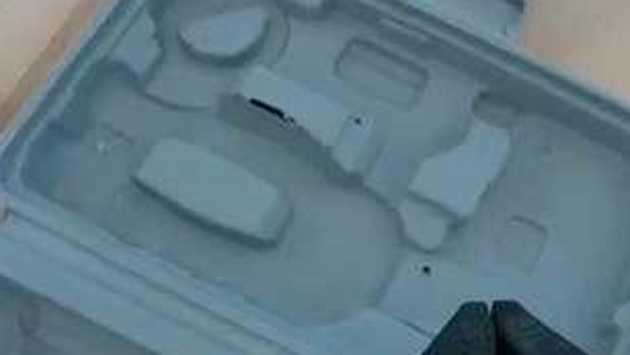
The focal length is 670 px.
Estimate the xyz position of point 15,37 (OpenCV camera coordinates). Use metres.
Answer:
(-0.105, -0.049, 0.257)

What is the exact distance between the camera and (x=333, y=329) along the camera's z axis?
20.7cm

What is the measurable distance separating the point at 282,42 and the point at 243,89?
0.028 metres

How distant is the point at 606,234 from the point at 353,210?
0.089 m

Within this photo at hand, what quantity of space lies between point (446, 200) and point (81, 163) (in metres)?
0.120

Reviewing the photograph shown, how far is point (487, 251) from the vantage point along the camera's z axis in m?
0.220

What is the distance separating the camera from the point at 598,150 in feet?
0.763

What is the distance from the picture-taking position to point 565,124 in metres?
0.234

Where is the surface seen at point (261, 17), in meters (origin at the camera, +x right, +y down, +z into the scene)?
(-0.018, -0.057, 0.247)

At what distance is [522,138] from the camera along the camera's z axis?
235mm

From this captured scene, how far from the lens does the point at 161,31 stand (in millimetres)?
248

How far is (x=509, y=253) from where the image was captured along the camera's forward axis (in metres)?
0.220

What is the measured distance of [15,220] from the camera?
20.8 centimetres

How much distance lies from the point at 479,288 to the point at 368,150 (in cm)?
6.0

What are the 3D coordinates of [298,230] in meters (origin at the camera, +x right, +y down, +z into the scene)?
(-0.005, 0.018, 0.224)

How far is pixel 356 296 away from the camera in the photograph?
21.4 centimetres

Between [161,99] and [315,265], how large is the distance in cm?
7.9

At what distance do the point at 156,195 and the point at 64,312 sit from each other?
0.045 meters
